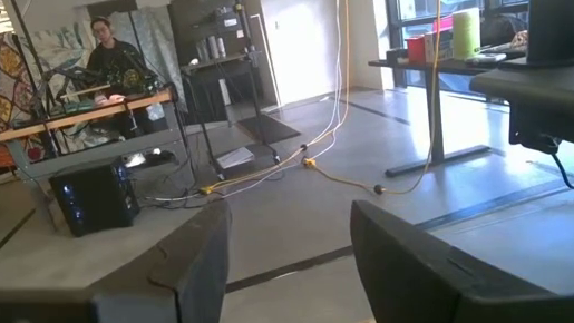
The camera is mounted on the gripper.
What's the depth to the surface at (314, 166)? 9.7 feet.
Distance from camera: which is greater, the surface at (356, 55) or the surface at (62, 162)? The surface at (356, 55).
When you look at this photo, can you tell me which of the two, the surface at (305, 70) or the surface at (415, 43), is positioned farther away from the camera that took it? The surface at (305, 70).
